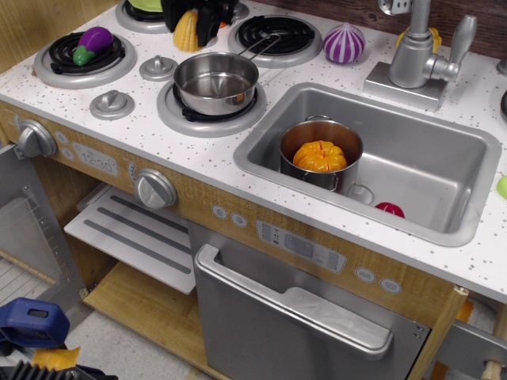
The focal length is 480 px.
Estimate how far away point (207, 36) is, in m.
0.503
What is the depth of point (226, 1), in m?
0.465
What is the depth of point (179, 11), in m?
0.520
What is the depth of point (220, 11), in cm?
48.3
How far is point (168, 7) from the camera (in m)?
0.499
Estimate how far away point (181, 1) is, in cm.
49.6
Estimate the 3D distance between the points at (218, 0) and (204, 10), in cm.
1.9
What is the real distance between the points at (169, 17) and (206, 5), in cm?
4.8
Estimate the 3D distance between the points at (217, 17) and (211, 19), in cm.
0.8
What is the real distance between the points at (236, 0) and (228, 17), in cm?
1.9
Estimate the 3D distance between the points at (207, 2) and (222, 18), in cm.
2.3
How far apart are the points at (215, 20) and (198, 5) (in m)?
0.022
